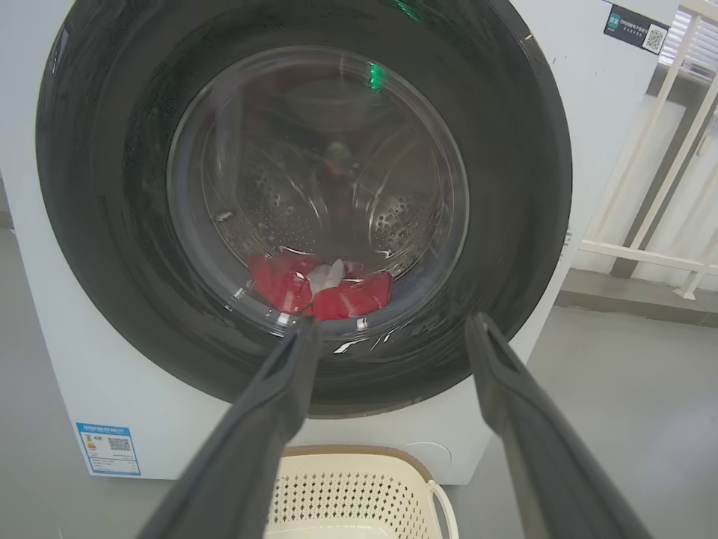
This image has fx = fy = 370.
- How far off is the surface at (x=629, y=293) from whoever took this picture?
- 140.9 cm
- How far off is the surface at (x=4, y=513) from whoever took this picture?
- 50.8 cm
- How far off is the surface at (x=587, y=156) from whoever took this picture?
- 36.0 cm
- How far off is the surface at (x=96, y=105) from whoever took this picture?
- 31.4 cm
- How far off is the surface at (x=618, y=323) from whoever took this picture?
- 129.7 cm
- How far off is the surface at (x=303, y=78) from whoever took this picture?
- 34.5 cm
